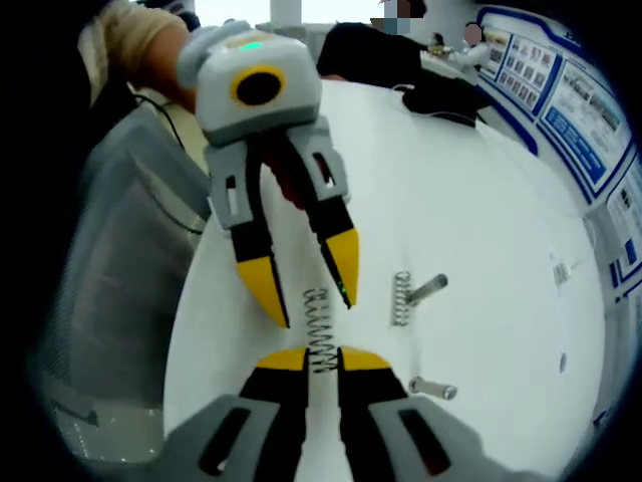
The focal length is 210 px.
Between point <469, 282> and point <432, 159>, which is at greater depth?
point <432, 159>
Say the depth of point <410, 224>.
23.7 cm
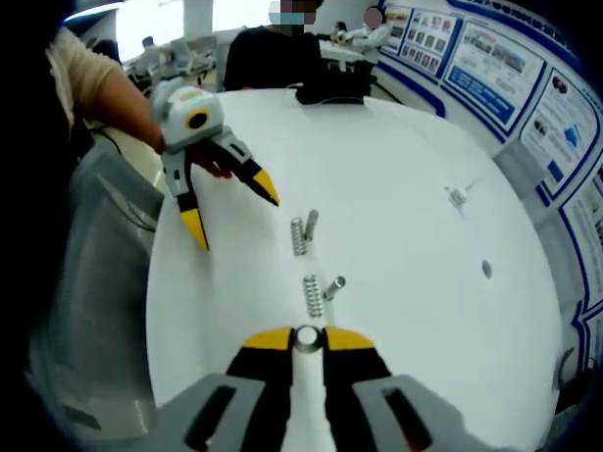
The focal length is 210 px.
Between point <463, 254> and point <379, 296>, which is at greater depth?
point <463, 254>
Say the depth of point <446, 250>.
30.4 cm
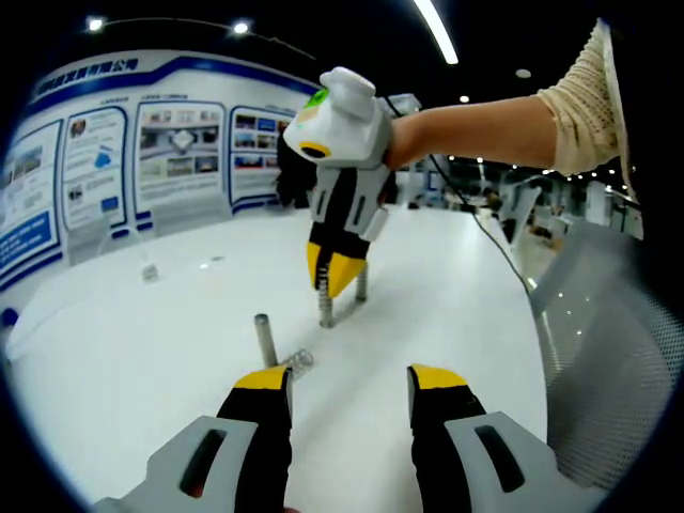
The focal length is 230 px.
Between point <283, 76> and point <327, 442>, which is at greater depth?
point <283, 76>
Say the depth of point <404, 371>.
18.1 cm
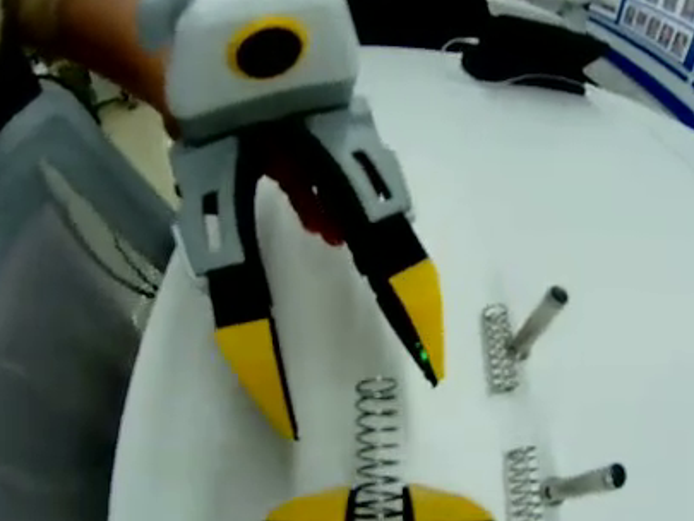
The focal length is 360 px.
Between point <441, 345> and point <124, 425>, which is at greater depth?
point <124, 425>
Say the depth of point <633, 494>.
12.5 cm
